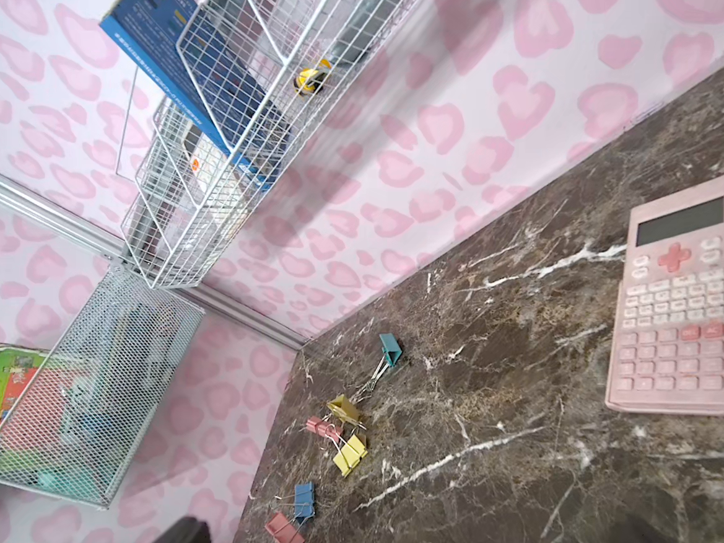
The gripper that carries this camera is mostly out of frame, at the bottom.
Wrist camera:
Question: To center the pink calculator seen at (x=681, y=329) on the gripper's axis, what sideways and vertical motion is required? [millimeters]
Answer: 181 mm to the right and 48 mm down

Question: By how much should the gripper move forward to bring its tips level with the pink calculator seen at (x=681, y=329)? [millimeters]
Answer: About 176 mm

